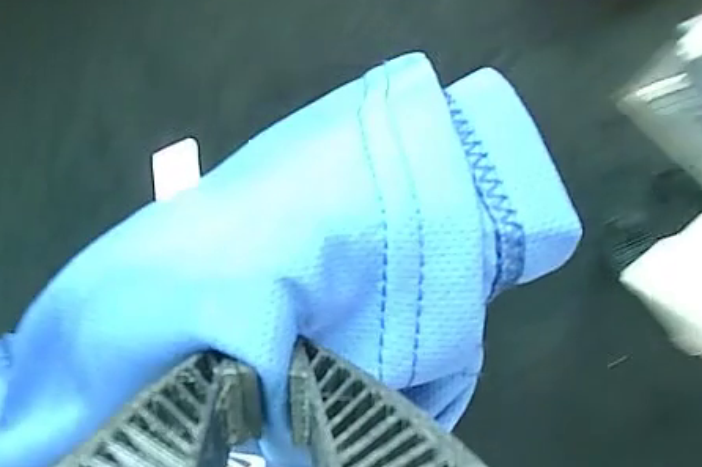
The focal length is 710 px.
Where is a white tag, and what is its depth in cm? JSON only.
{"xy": [177, 170], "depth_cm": 32.2}
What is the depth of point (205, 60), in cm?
32.8
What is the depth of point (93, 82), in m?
0.331
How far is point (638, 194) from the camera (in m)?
0.309
